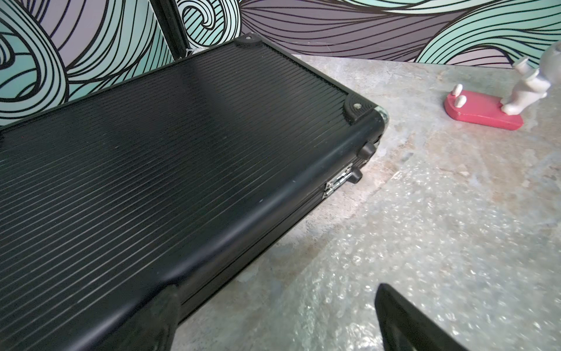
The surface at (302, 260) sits 0.161 metres from the camera.
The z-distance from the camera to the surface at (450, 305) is 0.142 metres.
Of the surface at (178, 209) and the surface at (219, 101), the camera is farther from the surface at (219, 101).
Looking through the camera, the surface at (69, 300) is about 0.094 metres away.
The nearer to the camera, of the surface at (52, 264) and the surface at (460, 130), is the surface at (52, 264).
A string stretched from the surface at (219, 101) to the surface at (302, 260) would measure 0.150 metres.
